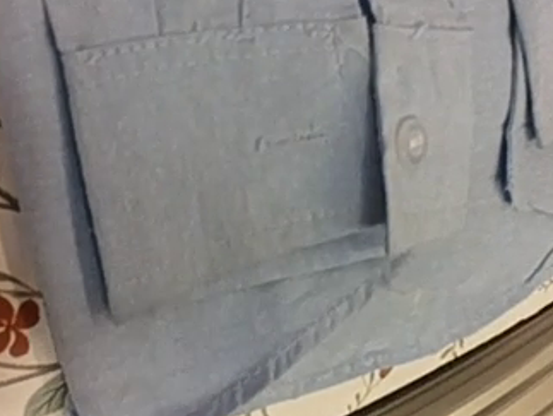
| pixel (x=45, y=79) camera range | 10.3 centimetres |
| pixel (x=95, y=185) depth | 11.2 centimetres |
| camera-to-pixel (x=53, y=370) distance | 12.8 centimetres |
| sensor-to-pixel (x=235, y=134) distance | 12.6 centimetres |
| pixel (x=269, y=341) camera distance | 15.1 centimetres |
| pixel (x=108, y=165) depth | 11.2 centimetres |
